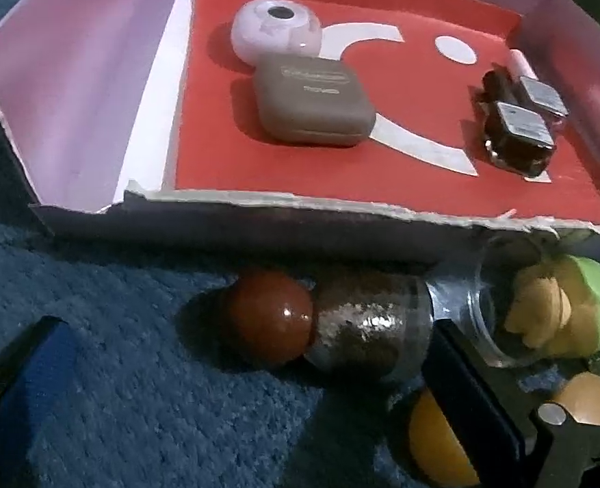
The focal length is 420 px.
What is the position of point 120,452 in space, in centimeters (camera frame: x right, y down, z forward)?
(-4.5, 5.6, 9.4)

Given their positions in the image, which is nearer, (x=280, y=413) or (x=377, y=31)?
(x=280, y=413)

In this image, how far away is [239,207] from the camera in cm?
9.6

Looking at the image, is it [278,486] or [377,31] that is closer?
[278,486]

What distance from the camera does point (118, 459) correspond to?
0.304 feet

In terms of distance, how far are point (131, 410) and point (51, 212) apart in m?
0.06

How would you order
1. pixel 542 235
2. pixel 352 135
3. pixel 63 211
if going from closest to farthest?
pixel 63 211
pixel 542 235
pixel 352 135

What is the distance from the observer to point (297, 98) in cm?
15.9

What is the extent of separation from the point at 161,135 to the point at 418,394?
0.13m

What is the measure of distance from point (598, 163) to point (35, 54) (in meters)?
0.31

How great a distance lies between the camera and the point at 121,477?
0.09 meters

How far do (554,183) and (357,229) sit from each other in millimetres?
157

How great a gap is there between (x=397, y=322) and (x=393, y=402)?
0.03m

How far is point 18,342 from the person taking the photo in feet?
0.28

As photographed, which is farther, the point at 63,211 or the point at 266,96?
the point at 266,96

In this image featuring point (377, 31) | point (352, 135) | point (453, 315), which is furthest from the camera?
point (377, 31)

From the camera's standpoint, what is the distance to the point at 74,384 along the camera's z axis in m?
0.10

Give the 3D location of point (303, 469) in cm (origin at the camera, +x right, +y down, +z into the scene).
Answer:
(0.3, 6.1, 10.4)

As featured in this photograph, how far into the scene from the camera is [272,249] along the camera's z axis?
0.12 meters

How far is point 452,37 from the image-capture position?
269 millimetres

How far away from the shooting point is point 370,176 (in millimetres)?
168

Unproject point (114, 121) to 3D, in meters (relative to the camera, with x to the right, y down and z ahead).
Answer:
(-0.075, -0.049, 0.155)

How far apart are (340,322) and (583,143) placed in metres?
0.24
